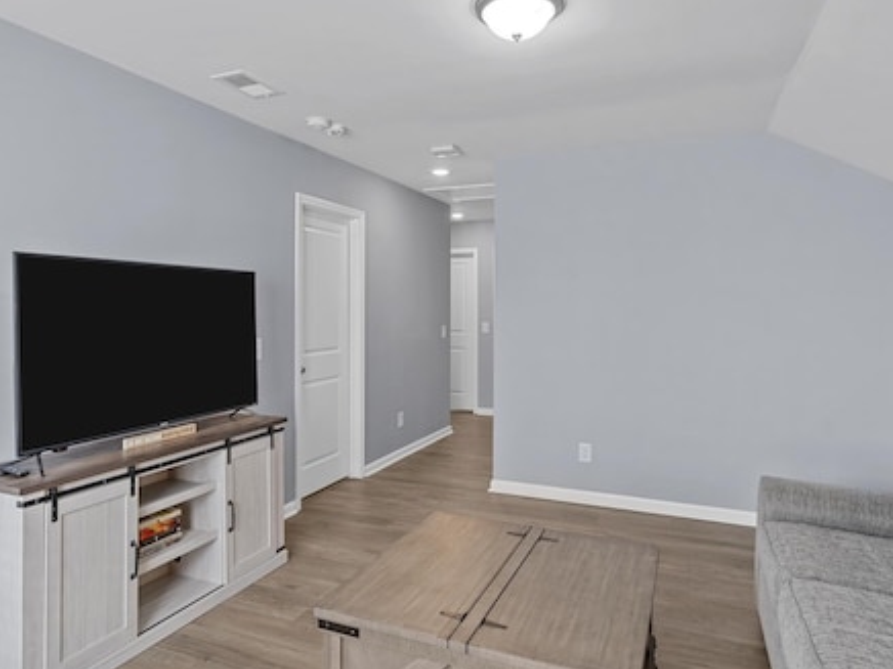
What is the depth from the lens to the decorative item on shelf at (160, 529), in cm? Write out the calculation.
Opposite edges: (138, 527), (183, 527)
Actual size parallel to the image plane: about 20.2 cm
Apparent size = 183 - 138 = 45 px
Focal length: about 600 px
Distance from the camera = focal length * actual size / apparent size = 600 * 20.2 / 45 = 269.3 cm
